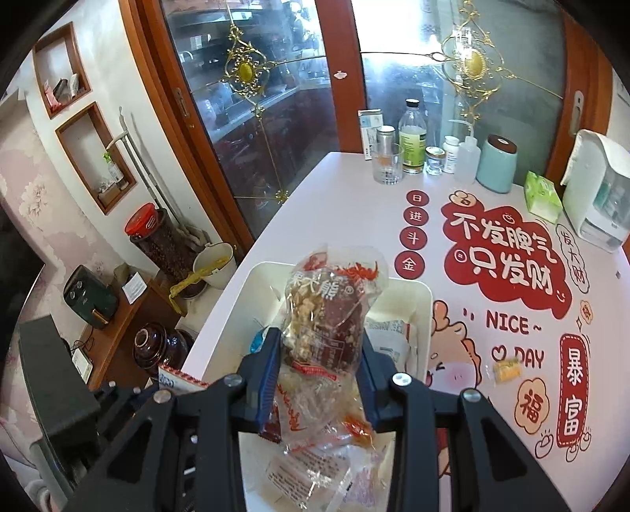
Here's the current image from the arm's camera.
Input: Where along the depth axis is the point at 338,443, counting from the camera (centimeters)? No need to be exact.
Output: 20 centimeters
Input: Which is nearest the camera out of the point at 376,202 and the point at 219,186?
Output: The point at 376,202
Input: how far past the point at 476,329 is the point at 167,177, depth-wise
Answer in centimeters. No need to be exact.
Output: 75 centimeters
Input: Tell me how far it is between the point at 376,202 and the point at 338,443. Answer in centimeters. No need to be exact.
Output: 46 centimeters
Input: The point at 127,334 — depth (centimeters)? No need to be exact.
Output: 88 centimeters
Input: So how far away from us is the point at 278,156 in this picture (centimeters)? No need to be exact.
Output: 83 centimeters
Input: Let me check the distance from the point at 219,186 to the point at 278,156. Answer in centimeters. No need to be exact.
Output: 39 centimeters
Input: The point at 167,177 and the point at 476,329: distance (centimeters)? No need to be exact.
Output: 141 centimeters
